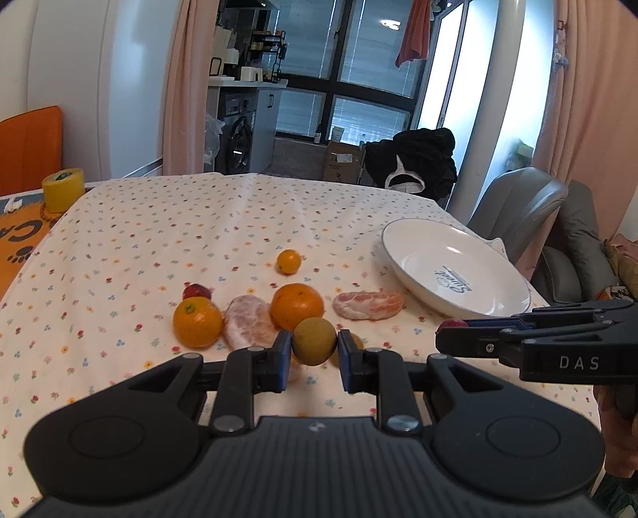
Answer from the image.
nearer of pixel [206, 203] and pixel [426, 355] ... Pixel [426, 355].
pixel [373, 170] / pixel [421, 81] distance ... 1726 mm.
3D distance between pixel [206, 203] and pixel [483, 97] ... 1311 mm.
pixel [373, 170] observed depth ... 1243 mm.
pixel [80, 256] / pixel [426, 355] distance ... 361 mm.
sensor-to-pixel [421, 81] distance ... 2187 mm.
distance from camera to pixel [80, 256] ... 242 mm.
